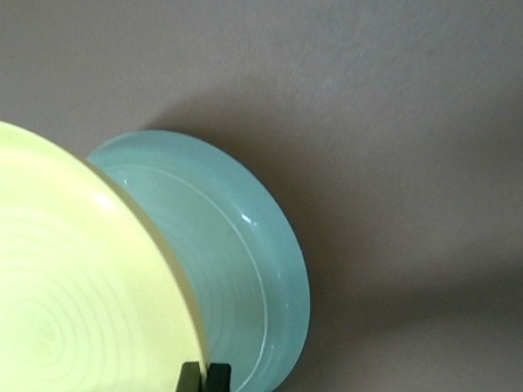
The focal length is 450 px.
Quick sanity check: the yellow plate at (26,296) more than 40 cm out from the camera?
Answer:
no
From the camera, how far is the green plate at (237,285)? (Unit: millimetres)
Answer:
232 mm from the camera.
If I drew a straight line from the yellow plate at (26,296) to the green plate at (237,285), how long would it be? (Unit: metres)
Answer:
0.10 m or so.
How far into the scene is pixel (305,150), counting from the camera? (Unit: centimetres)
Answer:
It's roughly 22 cm from the lens.
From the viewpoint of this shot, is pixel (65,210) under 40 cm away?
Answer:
yes
